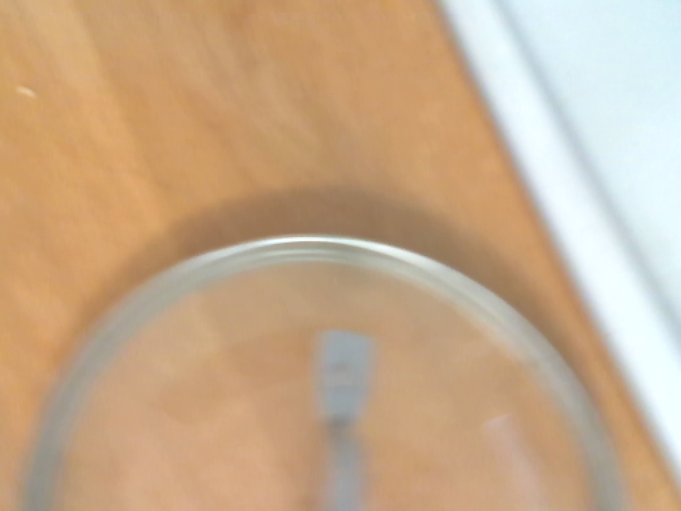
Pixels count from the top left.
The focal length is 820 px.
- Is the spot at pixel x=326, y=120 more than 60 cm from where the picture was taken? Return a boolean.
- false
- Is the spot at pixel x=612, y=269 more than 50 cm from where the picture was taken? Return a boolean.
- false
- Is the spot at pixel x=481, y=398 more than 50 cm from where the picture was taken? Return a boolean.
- false
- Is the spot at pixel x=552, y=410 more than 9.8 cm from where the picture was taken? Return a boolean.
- true
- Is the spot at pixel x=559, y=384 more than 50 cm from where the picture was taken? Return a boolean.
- false
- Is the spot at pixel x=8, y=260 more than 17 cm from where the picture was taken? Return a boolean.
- true
